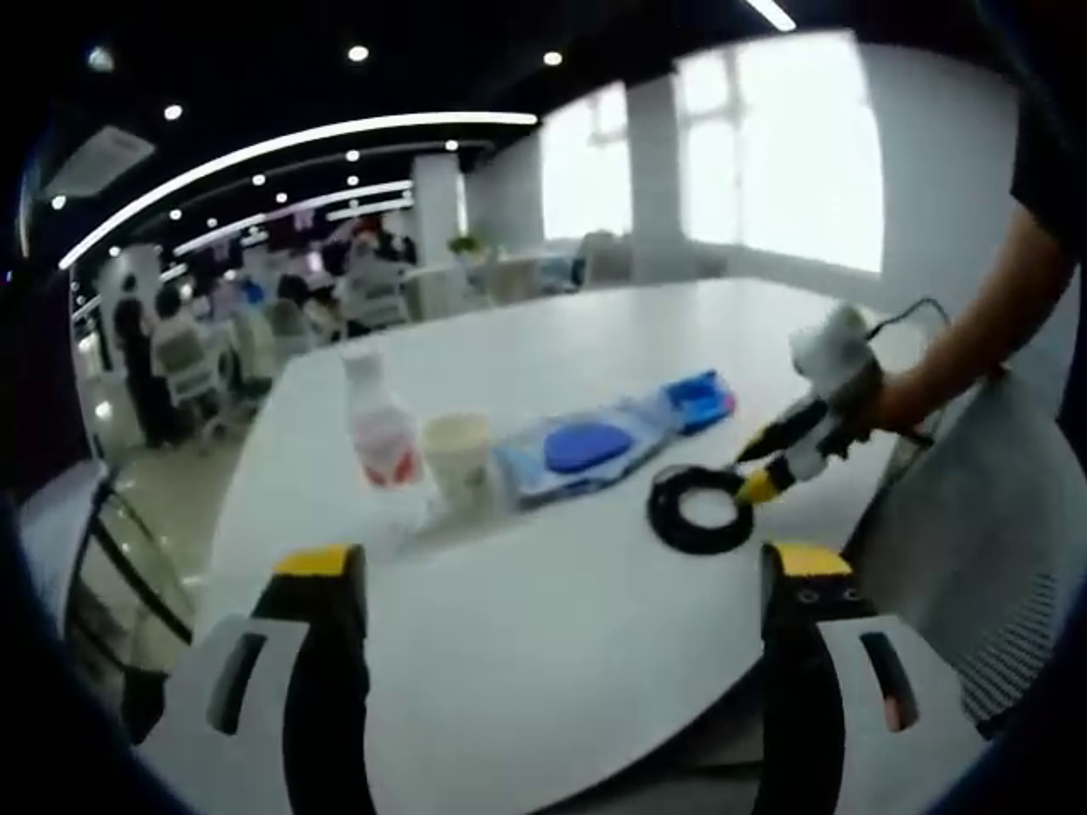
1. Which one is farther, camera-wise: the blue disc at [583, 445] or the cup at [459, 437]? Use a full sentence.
Of the pair the blue disc at [583, 445] and the cup at [459, 437], the one farther out is the blue disc.
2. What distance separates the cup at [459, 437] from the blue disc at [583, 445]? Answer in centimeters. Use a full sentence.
As the crow flies, the cup at [459, 437] to the blue disc at [583, 445] is 15.3 centimeters.
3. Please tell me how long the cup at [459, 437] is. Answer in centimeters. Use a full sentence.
Judging from the image, the cup at [459, 437] is about 9.2 centimeters long.
